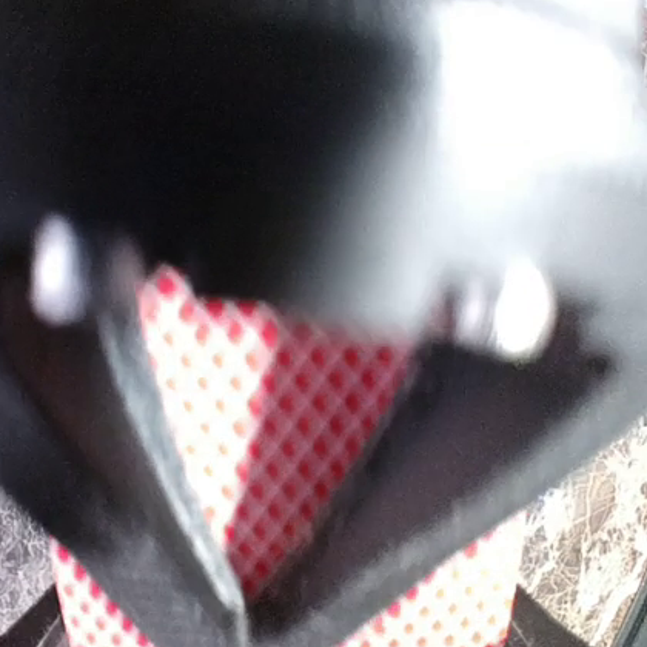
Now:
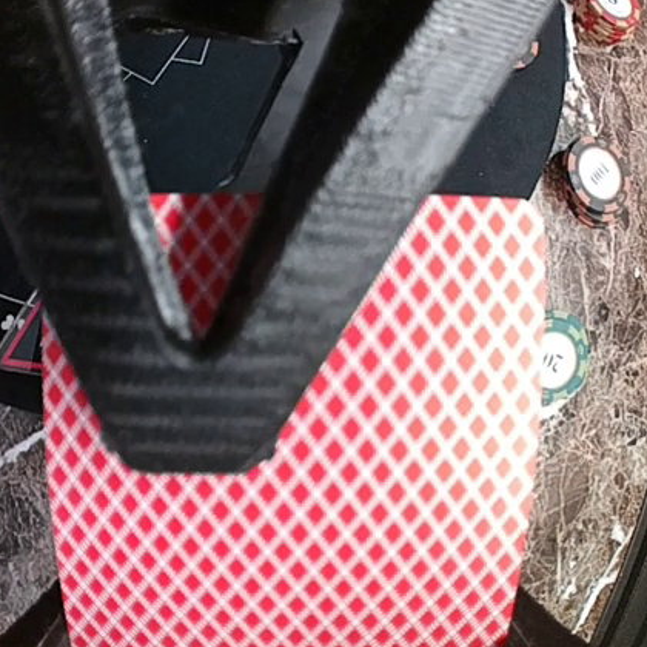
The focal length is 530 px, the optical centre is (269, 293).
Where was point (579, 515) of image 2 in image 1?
[605, 525]
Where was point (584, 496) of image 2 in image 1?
[610, 506]
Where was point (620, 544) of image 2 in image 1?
[642, 554]
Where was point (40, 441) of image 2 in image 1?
hidden
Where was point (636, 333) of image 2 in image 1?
out of view
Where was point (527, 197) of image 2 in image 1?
hidden
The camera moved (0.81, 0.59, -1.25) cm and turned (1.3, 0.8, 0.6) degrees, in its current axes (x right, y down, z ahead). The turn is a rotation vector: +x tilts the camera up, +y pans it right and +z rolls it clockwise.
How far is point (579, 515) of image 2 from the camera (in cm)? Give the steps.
Same point in image 1: (605, 525)
Lens distortion: too large to triangulate
Depth by eye ≈ 23.1 cm
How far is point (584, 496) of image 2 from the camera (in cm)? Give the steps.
Same point in image 1: (610, 506)
Lens distortion: too large to triangulate
Depth by eye ≈ 23.2 cm
